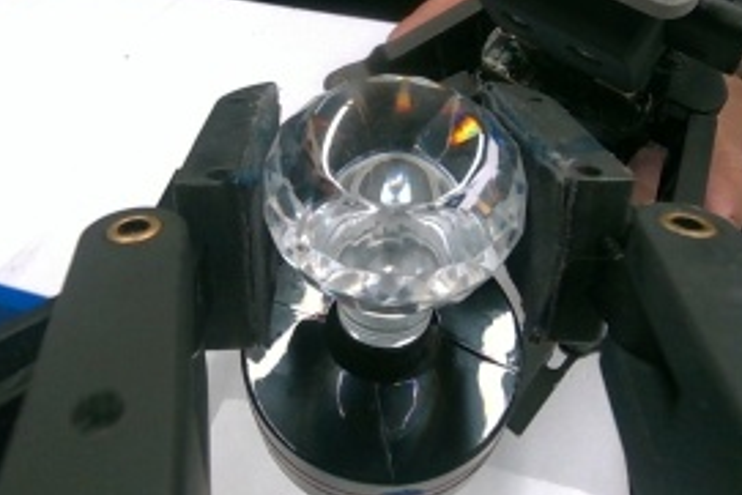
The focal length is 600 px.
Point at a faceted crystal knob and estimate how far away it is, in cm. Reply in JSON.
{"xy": [395, 187], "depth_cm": 9.2}
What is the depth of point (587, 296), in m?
0.09
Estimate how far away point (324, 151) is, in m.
0.10
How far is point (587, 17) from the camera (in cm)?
14.4
